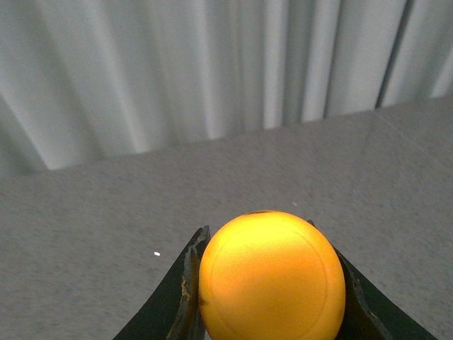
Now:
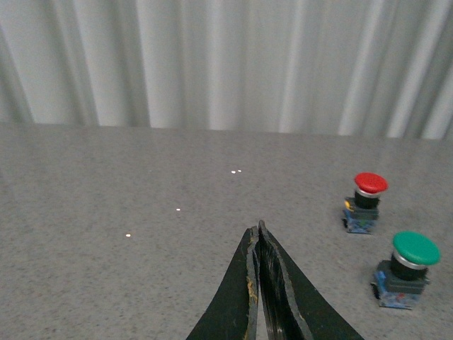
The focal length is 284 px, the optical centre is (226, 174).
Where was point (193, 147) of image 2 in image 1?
[16, 206]
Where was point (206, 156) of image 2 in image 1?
[30, 220]
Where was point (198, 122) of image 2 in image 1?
[28, 159]
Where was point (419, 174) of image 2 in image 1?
[293, 184]
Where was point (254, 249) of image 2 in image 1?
on the gripper
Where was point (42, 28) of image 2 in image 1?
out of view
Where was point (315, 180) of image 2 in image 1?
[167, 231]
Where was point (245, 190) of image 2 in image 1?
[70, 280]
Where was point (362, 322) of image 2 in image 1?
out of view
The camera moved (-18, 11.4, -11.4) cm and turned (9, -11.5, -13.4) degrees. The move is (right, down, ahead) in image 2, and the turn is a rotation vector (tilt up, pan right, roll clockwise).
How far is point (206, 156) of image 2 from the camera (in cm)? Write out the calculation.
Match in image 1: (30, 220)
Lens distortion: small
With the camera's turn undone = (30, 220) rotated by (-9, 11.5, 13.4) degrees = (91, 222)
Shift in x = 91 − 206 = -115 px
Pixels from centre = 91 − 226 = -135 px
Depth = (focal length × move right − pixels from centre × move ahead) / shift = (284 × (-18) − (-135) × (-11.4)) / (-115) = (-5112 − 1539) / (-115) = -6651 / (-115) = 57.8 cm
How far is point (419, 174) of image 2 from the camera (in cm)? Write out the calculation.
Match in image 1: (293, 184)
Lens distortion: small
With the camera's turn undone = (293, 184) rotated by (-9, 11.5, 13.4) degrees = (349, 255)
Shift in y = 255 − 174 = 81 px
Pixels from centre = 255 − 174 = 81 px
Depth = (focal length × move down − pixels from centre × move ahead) / shift = (284 × 11.4 − 81 × (-11.4)) / 81 = (3237.6 − (-923.4)) / 81 = 4161 / 81 = 51.4 cm
